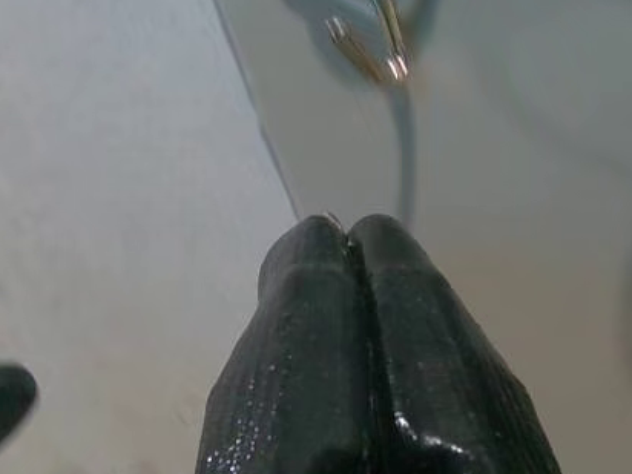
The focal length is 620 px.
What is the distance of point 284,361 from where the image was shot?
0.207ft

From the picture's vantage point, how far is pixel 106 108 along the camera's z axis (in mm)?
207

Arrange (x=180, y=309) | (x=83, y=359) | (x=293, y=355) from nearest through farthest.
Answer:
(x=293, y=355) → (x=180, y=309) → (x=83, y=359)

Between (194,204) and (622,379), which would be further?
(194,204)

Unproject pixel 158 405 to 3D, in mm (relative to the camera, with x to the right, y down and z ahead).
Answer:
(-64, 68, 254)

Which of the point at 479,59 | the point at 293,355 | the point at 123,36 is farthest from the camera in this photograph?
the point at 123,36

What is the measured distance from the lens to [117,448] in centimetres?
29.7

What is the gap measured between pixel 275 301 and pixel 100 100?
16.2 cm

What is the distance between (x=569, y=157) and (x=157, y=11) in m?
0.12

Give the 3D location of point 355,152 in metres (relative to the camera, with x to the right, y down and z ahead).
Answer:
(0.009, -0.019, 0.140)

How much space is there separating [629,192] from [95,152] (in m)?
0.18

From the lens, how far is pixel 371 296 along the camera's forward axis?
0.07m

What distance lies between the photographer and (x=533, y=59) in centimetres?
10.7

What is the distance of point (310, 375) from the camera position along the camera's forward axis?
0.06 metres

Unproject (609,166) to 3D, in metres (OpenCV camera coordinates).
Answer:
(0.049, -0.012, 0.103)

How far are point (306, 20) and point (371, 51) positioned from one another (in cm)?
1.9

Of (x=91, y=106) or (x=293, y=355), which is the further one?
(x=91, y=106)

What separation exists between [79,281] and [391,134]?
0.603 ft

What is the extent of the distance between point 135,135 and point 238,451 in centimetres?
16.2

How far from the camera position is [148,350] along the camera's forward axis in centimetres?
24.4

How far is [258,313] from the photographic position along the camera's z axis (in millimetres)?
72

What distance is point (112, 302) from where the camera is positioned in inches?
9.87

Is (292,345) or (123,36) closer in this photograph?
(292,345)
